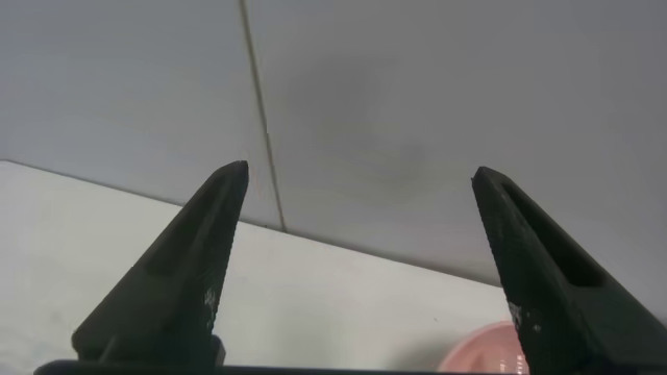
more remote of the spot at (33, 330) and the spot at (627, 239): the spot at (33, 330)
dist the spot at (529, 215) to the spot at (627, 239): 7.7 inches
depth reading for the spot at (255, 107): 9.1 inches
